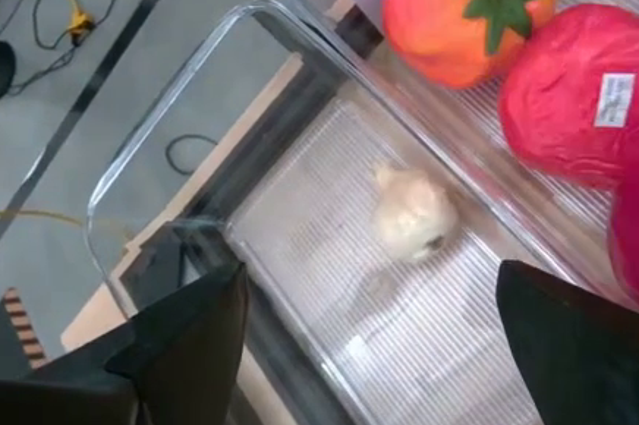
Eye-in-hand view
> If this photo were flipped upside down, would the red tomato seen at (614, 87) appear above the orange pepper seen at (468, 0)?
Yes
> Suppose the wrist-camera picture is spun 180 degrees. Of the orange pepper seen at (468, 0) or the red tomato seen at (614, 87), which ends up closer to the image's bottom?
The orange pepper
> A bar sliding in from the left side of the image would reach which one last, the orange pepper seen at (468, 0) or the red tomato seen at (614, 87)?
The red tomato
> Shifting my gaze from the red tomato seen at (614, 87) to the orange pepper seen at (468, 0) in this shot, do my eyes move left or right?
Left
